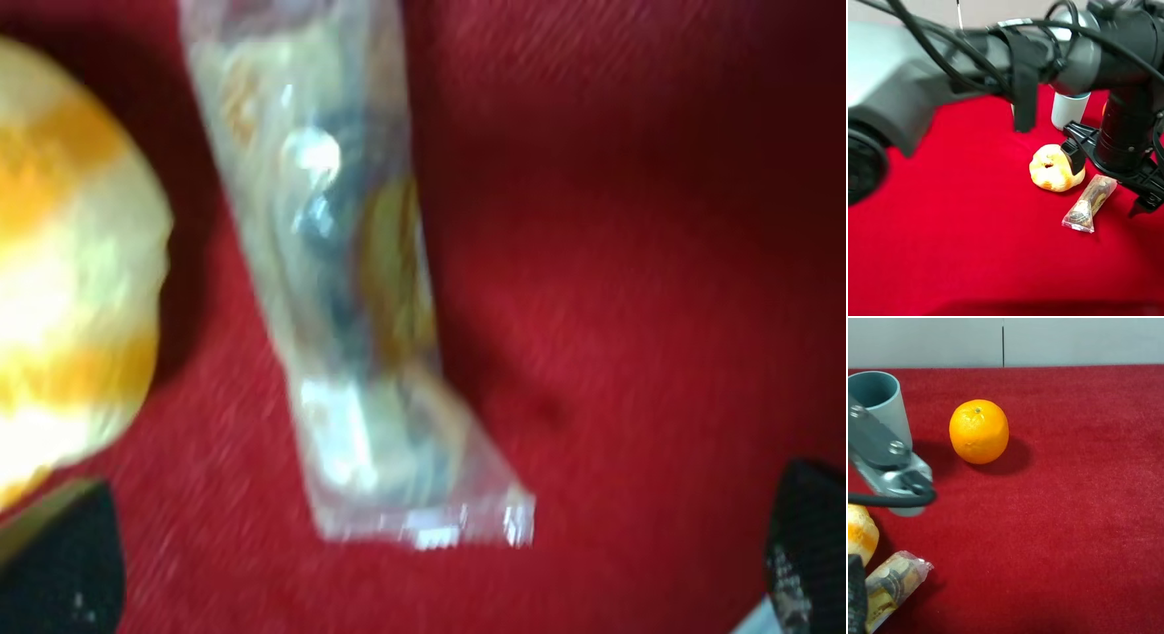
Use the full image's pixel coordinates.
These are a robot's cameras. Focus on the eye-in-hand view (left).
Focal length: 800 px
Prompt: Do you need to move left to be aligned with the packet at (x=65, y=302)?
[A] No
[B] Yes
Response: B

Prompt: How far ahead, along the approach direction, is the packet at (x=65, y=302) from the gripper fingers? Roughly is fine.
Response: 4 centimeters

